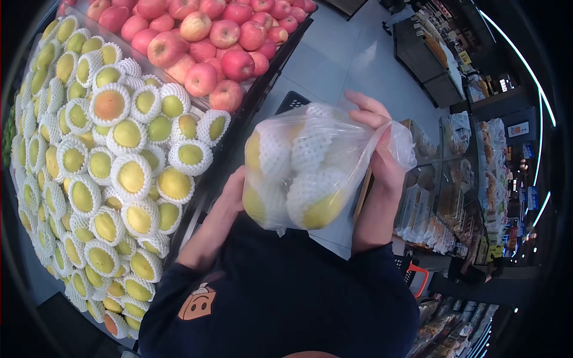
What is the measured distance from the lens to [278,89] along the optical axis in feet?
5.05

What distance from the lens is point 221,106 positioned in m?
0.41

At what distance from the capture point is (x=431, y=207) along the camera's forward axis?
1.00 meters

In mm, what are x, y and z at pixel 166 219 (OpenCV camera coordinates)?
(-253, 112, 340)

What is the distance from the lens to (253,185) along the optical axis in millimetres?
254

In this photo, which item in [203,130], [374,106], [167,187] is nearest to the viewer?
[374,106]

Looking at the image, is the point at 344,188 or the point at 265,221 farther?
the point at 265,221

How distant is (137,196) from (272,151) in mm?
279

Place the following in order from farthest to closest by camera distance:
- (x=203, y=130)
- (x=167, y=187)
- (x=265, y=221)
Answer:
(x=203, y=130)
(x=167, y=187)
(x=265, y=221)

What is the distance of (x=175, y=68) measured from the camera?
0.34 meters

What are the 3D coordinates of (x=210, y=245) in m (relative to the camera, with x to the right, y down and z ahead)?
(-0.147, 0.159, 0.340)

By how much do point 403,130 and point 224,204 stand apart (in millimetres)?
321

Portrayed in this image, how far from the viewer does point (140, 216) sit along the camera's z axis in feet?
0.92

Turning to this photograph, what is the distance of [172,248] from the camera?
1.209 ft

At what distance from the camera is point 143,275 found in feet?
0.96

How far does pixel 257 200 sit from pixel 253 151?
69mm

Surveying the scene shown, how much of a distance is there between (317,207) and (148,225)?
332 millimetres

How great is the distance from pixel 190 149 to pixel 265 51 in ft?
1.20

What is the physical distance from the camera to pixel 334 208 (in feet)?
0.71

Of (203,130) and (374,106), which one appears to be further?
(203,130)

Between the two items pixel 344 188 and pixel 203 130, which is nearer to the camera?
pixel 344 188

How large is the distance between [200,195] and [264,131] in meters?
0.34

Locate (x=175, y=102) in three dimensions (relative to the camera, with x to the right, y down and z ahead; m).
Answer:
(-0.245, -0.152, 0.359)
